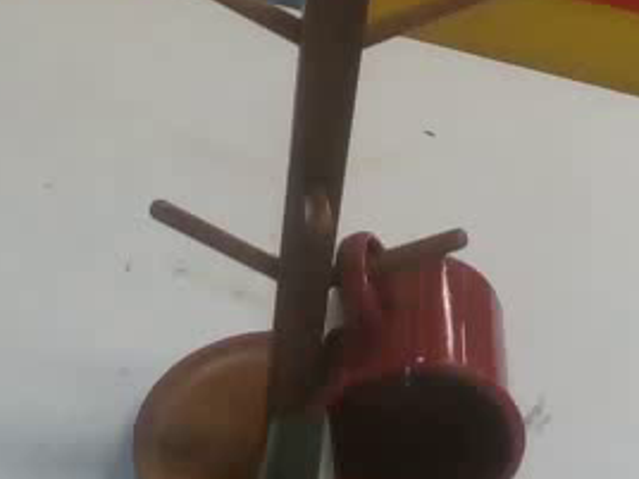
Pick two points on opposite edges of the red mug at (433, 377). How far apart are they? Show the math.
Actual span ≈ 7.8 cm
Edge pixels: (330, 377), (506, 377)
Apparent span = 506 − 330 = 176 px
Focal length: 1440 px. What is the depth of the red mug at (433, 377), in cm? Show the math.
Distance = focal length × actual span / apparent span = 1440 × 7.8 / 176 = 63.8 cm
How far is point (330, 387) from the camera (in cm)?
63.6
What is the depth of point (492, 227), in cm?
88.1
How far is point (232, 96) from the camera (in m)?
0.948
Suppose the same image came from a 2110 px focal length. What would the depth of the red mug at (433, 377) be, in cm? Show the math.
Distance = focal length × actual span / apparent span = 2110 × 7.8 / 176 = 93.5 cm
